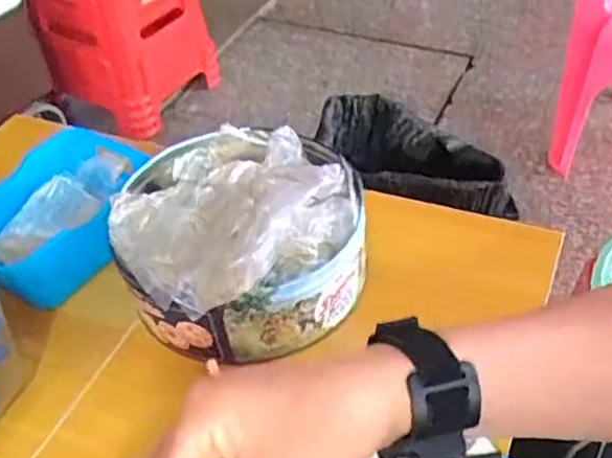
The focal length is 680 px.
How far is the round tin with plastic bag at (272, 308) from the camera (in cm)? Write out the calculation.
Edges: (116, 255), (366, 255)
Actual size ≈ 19.3 cm
Apparent size = 366 - 116 = 250 px
Depth = focal length × actual size / apparent size = 680 × 19.3 / 250 = 52.5 cm
